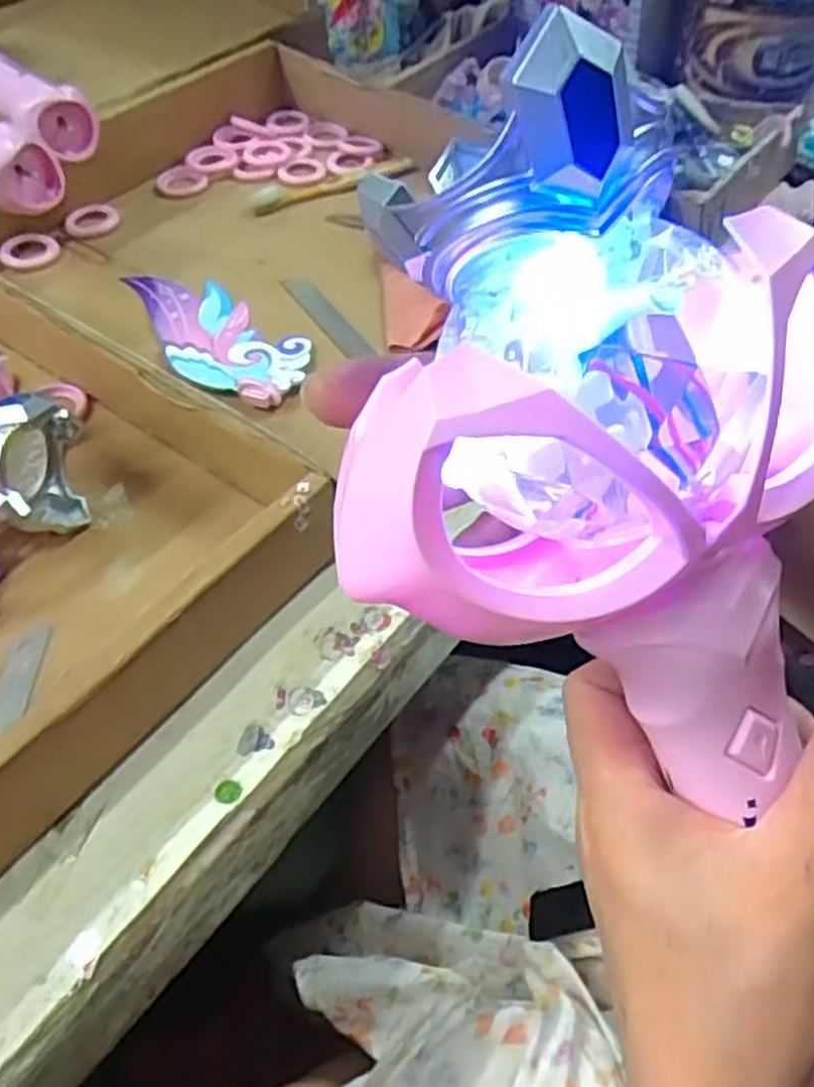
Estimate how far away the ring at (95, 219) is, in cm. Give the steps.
Edges: (64, 227), (120, 215)
Actual size ≈ 4.1 cm
Apparent size = √((120 − 64)² + (227 − 215)²) = 57 px
Focal length ≈ 810 px
Depth = focal length × actual size / apparent size = 810 × 4.1 / 57 = 58.3 cm
